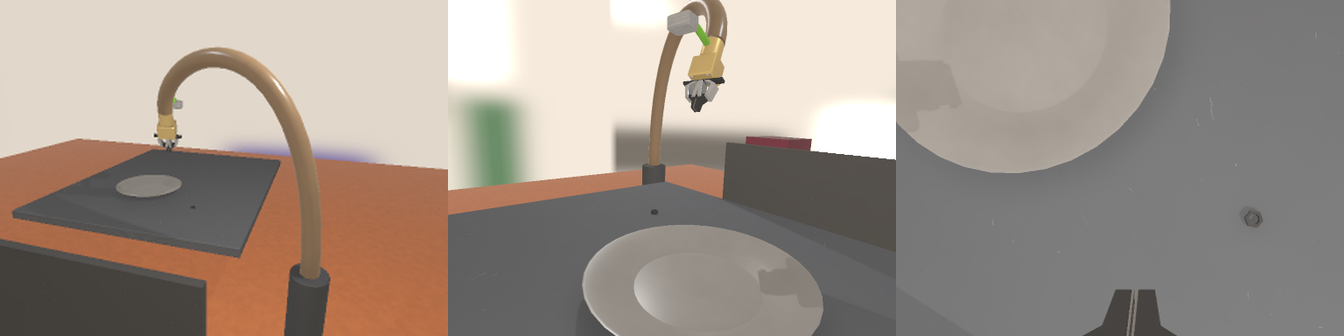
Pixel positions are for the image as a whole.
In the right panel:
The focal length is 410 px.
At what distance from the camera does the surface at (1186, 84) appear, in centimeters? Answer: 35.1
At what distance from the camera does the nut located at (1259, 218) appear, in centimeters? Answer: 32.2
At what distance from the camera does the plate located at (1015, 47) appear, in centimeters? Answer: 37.4
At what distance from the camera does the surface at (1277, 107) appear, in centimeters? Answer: 33.6
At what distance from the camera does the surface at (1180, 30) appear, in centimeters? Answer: 35.7
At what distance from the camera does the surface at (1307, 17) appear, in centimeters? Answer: 34.1
